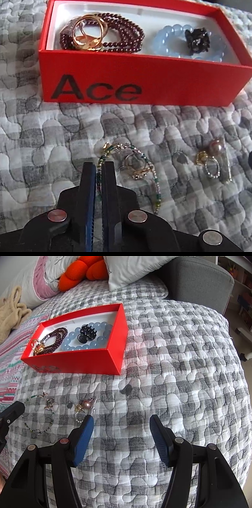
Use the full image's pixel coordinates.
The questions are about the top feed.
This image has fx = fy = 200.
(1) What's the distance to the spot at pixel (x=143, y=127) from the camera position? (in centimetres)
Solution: about 19.8cm
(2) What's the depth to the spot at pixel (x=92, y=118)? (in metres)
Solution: about 0.193m
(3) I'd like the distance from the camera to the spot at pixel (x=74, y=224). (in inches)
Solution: about 3.0in
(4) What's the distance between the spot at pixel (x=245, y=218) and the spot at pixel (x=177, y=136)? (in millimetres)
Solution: about 93mm
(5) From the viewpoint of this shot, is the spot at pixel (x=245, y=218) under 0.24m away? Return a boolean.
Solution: true
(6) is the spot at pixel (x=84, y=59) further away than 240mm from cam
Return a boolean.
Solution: false
